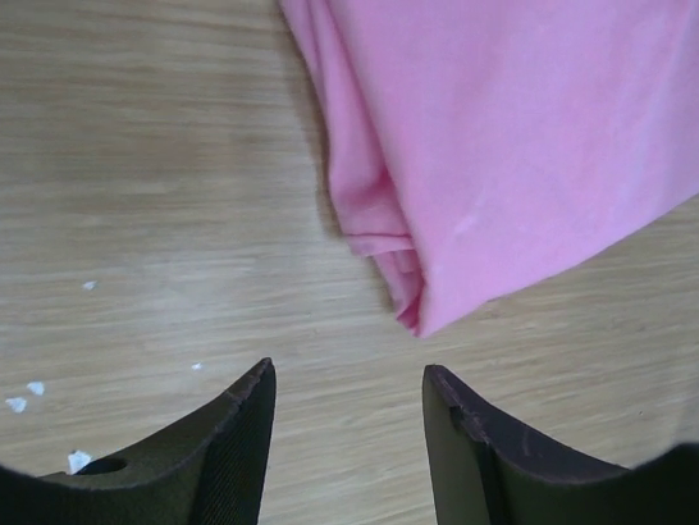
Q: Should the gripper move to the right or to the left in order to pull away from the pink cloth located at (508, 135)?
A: left
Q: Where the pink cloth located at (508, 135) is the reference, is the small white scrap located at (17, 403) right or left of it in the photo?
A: left
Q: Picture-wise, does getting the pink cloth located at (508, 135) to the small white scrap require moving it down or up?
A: down
